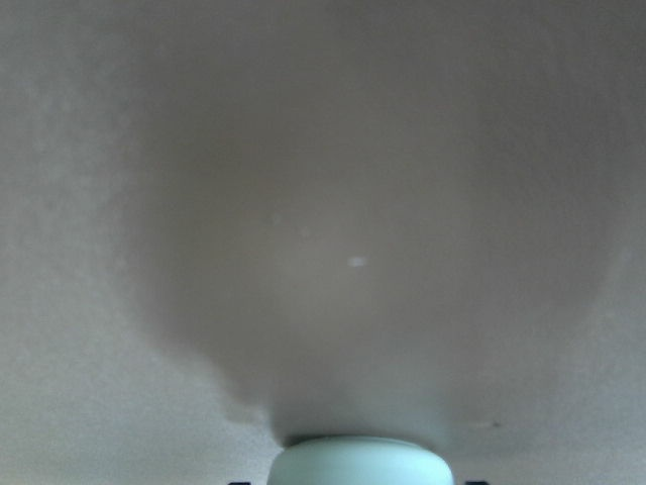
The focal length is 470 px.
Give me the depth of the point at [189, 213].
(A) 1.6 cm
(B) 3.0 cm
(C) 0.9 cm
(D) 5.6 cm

(D) 5.6 cm

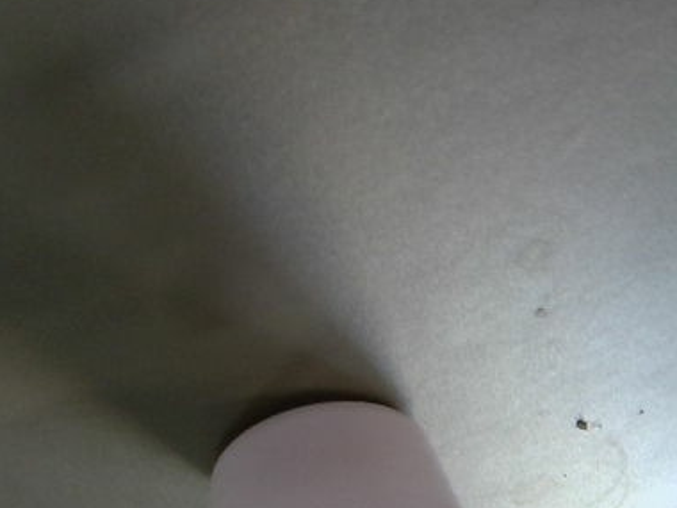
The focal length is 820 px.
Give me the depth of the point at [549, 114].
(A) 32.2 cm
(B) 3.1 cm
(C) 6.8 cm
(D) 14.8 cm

(D) 14.8 cm

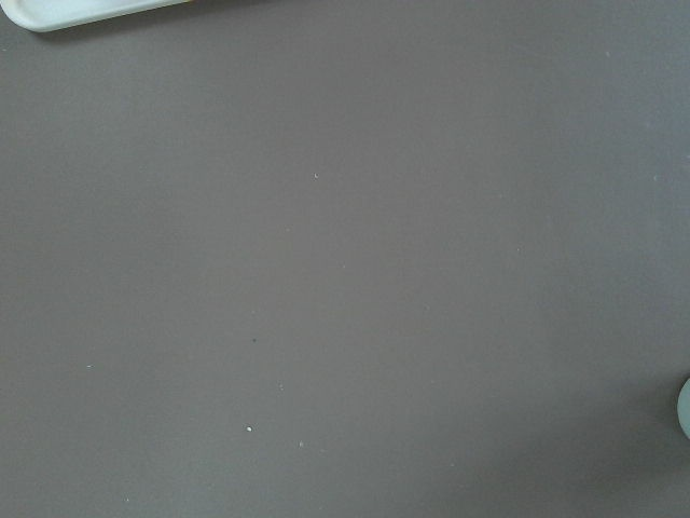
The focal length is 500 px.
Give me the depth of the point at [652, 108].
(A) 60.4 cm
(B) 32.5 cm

(B) 32.5 cm

